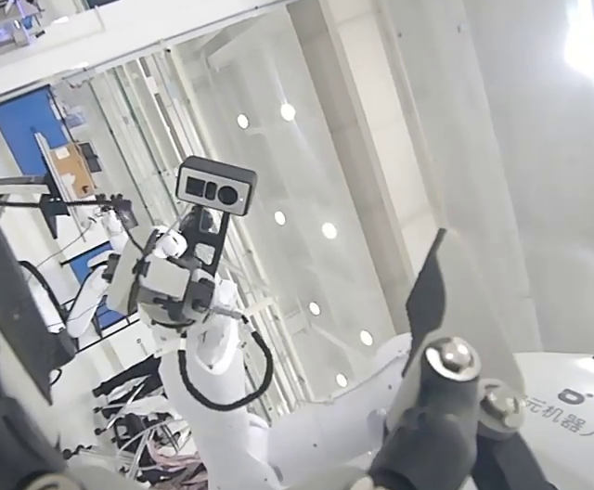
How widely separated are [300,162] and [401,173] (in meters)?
1.448

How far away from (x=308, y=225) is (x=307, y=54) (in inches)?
96.19

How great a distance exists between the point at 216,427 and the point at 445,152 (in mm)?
5251

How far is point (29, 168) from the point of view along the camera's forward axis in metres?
5.157

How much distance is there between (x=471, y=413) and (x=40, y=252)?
5.031 meters

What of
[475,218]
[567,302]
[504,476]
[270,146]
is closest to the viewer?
[504,476]

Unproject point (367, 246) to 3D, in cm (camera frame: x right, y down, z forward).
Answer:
(87.9, 0.8, 591.9)

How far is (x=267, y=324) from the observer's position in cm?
710.7

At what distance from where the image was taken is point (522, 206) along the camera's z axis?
4847mm

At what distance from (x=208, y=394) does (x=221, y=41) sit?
21.251ft

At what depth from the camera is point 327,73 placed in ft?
16.920

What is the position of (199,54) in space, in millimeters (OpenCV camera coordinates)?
(-1423, -2854, 6306)

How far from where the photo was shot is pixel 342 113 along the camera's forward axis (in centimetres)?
525.0

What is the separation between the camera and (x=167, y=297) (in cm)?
40.5

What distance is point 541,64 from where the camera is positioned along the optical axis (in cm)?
366.3

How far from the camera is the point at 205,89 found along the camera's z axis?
651.2 cm

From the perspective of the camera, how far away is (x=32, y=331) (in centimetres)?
10.0

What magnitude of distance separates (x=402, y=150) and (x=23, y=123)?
459.5 centimetres

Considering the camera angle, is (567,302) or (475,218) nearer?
(567,302)

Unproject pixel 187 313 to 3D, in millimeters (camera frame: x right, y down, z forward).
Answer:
(-102, 65, 417)

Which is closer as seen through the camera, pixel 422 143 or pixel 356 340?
pixel 422 143

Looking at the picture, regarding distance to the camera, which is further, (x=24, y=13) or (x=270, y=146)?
(x=270, y=146)

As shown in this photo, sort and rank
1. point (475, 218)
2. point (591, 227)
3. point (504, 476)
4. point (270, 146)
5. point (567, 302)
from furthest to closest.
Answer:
point (270, 146) > point (475, 218) > point (567, 302) > point (591, 227) > point (504, 476)
